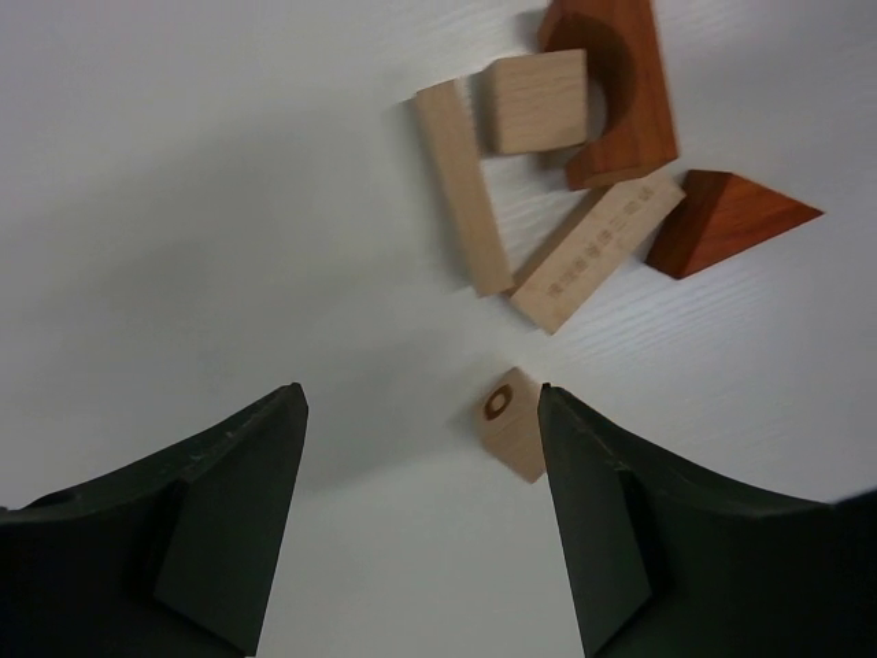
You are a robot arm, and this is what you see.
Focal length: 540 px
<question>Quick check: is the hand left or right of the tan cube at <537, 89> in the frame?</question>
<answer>Left</answer>
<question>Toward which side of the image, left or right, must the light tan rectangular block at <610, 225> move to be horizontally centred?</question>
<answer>Left</answer>
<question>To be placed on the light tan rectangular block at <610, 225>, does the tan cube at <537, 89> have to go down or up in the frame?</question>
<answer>Down</answer>
